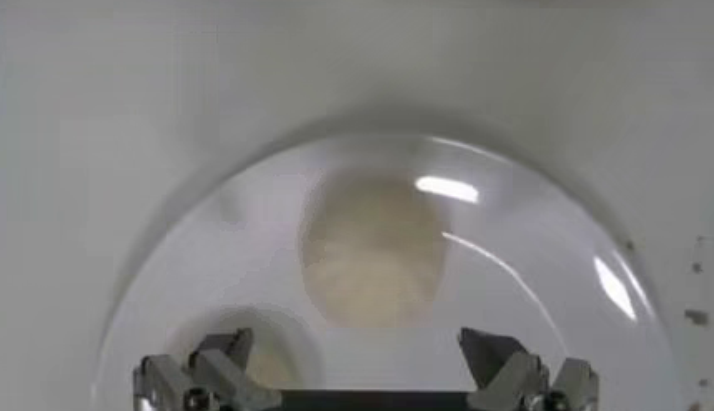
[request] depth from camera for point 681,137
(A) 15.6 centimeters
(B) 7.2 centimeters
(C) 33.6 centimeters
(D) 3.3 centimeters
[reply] (C)
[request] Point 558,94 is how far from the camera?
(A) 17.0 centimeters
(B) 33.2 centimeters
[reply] (B)
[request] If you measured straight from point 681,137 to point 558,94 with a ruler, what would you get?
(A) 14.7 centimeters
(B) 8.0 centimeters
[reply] (B)
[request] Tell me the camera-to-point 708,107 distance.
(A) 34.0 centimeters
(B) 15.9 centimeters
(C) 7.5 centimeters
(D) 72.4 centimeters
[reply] (A)
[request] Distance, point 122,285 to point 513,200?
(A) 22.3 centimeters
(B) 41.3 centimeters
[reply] (A)
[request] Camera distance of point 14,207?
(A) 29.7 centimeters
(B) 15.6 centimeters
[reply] (A)
